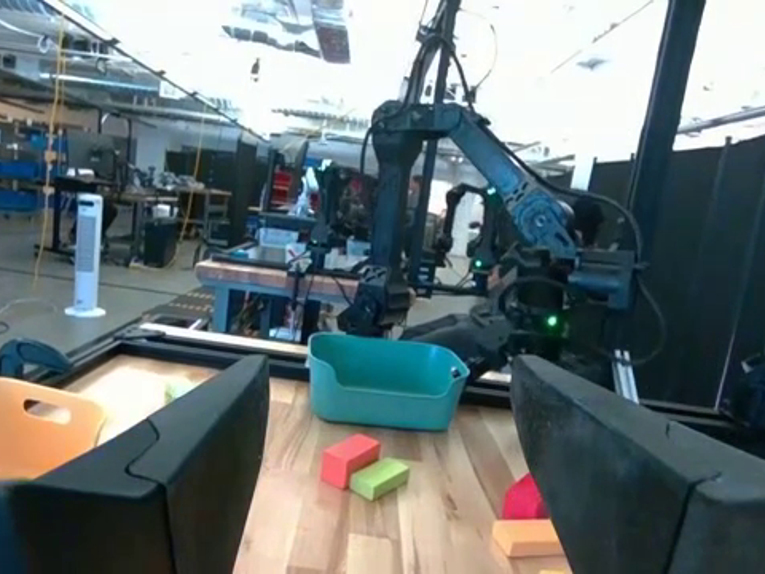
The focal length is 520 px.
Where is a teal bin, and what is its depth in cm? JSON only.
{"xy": [386, 380], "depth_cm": 74.2}
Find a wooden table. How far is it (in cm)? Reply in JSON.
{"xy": [434, 495], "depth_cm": 50.6}
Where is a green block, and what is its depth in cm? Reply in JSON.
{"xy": [380, 479], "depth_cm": 49.2}
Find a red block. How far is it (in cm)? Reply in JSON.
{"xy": [349, 459], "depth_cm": 49.7}
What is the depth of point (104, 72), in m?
4.756
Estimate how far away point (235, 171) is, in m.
4.900
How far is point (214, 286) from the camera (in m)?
1.797
